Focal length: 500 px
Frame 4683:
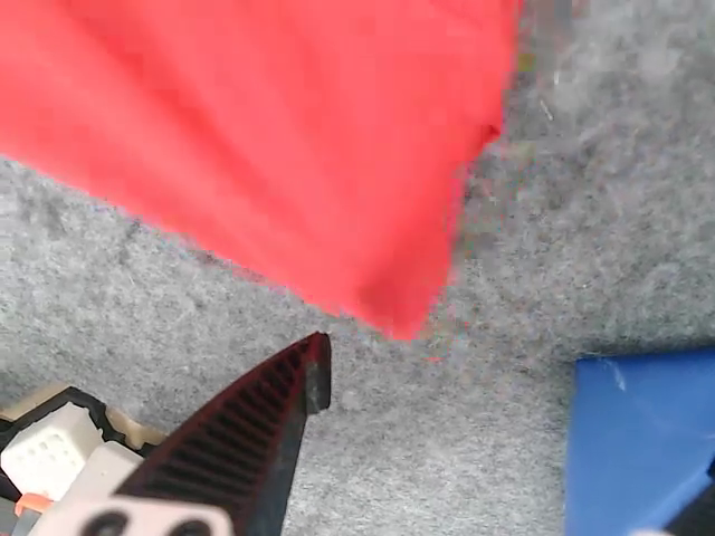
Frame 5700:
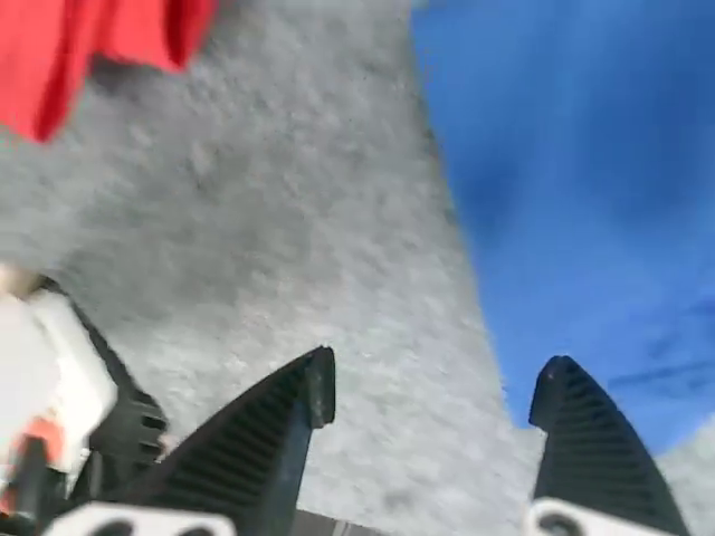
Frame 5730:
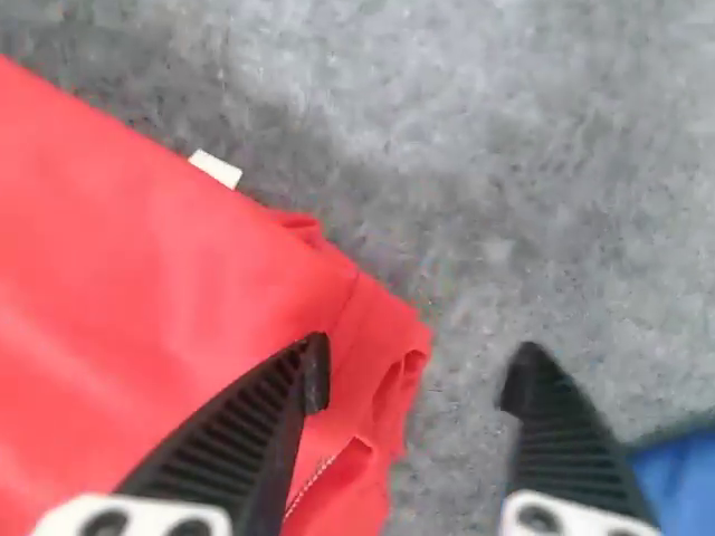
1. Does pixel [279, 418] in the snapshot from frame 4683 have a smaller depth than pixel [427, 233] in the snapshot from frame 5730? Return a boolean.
True
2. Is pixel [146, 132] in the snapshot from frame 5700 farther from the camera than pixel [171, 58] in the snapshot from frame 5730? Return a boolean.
True
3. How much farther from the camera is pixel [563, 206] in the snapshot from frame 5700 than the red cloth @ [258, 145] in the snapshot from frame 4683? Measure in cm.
3.4 cm
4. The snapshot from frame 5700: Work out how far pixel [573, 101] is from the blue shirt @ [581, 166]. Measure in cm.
Roughly 2.3 cm
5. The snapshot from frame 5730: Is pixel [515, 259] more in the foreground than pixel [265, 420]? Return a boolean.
False
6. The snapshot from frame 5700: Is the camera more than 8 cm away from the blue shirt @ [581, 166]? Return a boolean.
True
